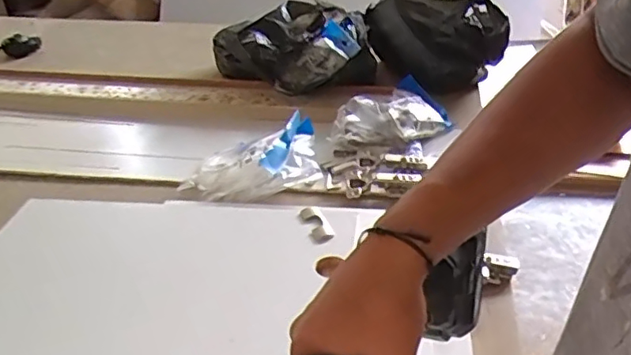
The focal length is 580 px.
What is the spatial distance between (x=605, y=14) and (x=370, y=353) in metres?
0.252

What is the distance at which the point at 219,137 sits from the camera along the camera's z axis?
104.6 cm

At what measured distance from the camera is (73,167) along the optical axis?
0.962m

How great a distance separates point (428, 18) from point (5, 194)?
2.593 ft

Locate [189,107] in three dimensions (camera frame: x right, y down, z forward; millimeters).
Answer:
(-232, -130, 1126)

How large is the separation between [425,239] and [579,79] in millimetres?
150

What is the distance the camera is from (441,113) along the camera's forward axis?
105.2cm

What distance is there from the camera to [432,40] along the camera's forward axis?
114.9 cm

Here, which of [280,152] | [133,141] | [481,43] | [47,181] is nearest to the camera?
[280,152]

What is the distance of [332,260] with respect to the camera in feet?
2.123

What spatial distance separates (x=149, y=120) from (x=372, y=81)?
425mm

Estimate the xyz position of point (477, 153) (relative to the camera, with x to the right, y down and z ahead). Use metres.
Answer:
(0.104, -0.015, 0.367)

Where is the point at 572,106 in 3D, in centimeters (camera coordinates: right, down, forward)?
(16.6, -4.6, 36.5)

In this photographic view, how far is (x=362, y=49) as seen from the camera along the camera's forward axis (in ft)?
3.559

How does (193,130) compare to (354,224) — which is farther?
(193,130)

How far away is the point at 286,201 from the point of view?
847 millimetres

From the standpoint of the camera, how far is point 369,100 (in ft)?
3.256

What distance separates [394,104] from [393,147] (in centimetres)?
7.9

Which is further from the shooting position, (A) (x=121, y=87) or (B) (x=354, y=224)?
(A) (x=121, y=87)

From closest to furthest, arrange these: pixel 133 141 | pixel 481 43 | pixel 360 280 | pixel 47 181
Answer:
pixel 360 280 < pixel 47 181 < pixel 133 141 < pixel 481 43

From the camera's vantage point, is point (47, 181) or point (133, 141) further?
point (133, 141)

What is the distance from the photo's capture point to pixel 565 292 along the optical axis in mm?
1786

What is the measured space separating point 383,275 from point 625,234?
0.134 meters
